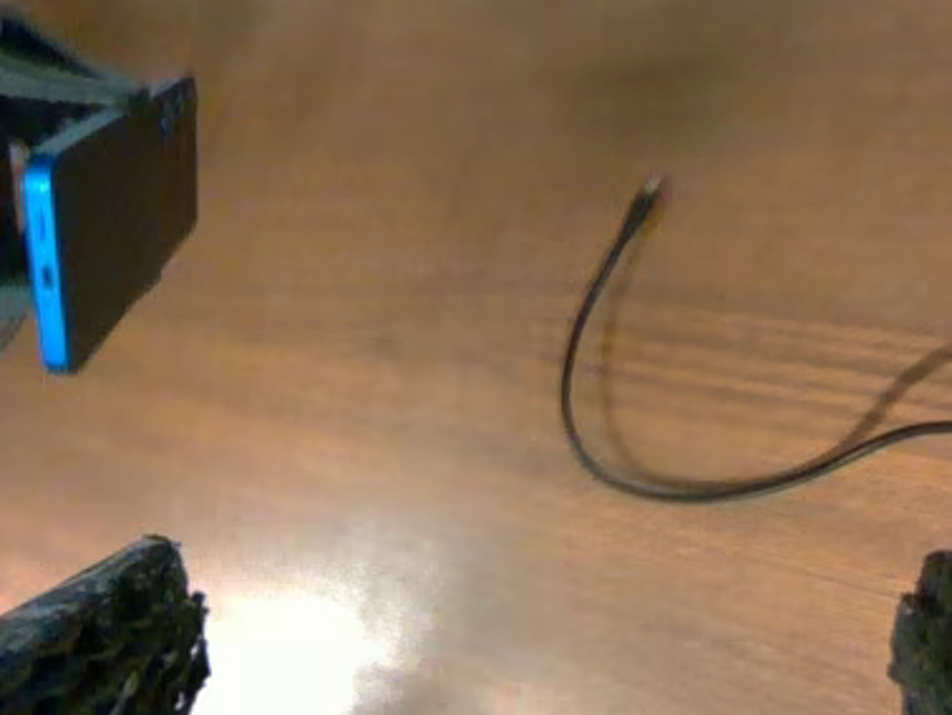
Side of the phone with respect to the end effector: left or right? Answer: For the phone, it's left.
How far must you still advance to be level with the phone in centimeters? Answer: Looks like 19.8 cm.
